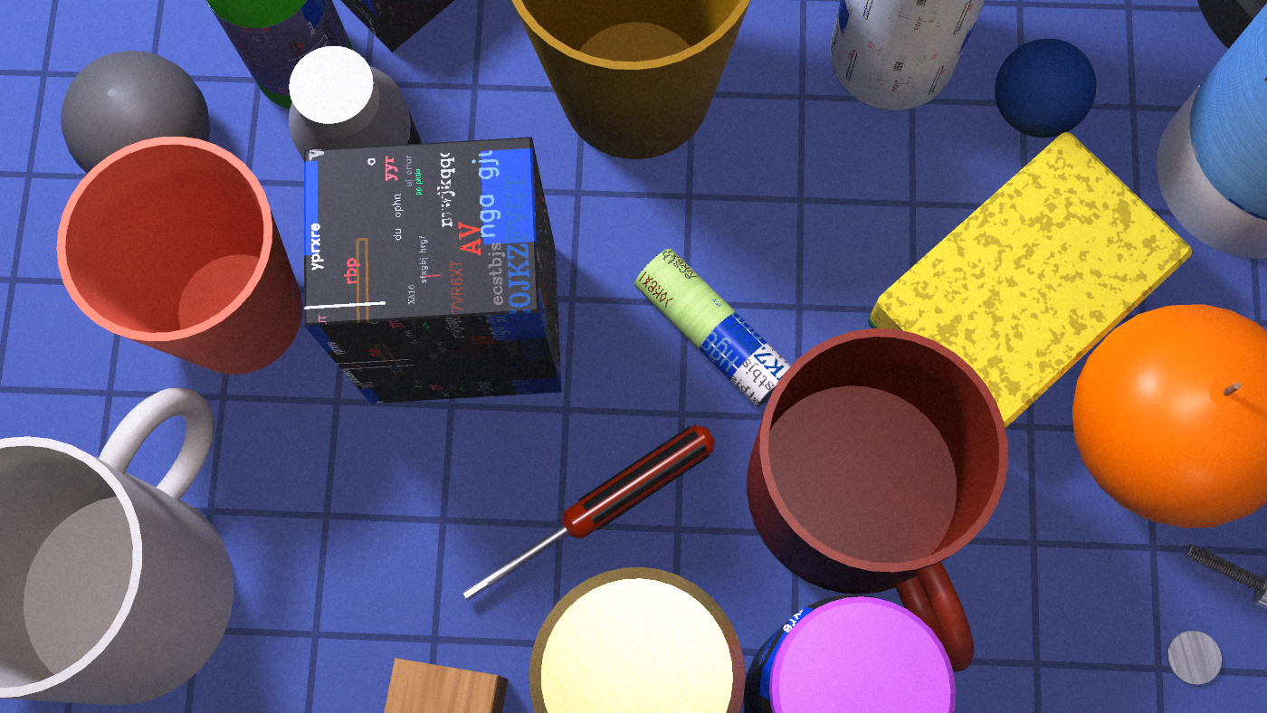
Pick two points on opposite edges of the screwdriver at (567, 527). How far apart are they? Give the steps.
Physical size ≈ 11.3 cm
Endpoints: (465, 596), (710, 433)
Apparent size = √((710 − 465)² + (596 − 433)²) = 294 px
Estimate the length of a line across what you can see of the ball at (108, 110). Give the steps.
Physical size ≈ 5.3 cm
Endpoints: (61, 123), (197, 87)
Apparent size = √((197 − 61)² + (123 − 87)²) = 141 px
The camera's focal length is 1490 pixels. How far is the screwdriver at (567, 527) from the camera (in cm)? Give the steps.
Distance = focal length × physical size / apparent size = 1490 × 11.3 / 294 = 57.3 cm
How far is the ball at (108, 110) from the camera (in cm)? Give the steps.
Distance = focal length × physical size / apparent size = 1490 × 5.3 / 141 = 56.0 cm
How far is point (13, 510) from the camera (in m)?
0.54
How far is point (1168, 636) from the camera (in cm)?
56.9
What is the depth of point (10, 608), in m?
0.56
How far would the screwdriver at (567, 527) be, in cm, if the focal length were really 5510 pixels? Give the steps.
Distance = focal length × physical size / apparent size = 5510 × 11.3 / 294 = 211.8 cm
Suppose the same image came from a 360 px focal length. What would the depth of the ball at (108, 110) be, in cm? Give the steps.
Distance = focal length × physical size / apparent size = 360 × 5.3 / 141 = 13.5 cm
